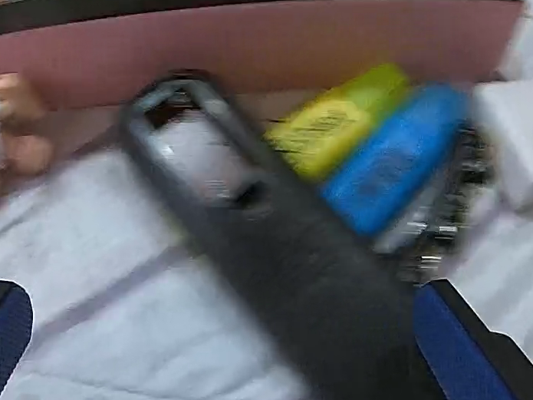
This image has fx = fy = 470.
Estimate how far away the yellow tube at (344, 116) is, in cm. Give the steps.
Physical size: about 2.4 cm
Edge pixels: (323, 93), (365, 140)
Size in the image = sqrt((365 - 323)^2 + (140 - 93)^2) = 63 px
Depth = focal length * physical size / size in the image = 470 * 2.4 / 63 = 17.9 cm
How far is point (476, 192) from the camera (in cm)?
16.0
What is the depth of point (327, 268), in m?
0.128
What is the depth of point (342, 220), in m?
0.139
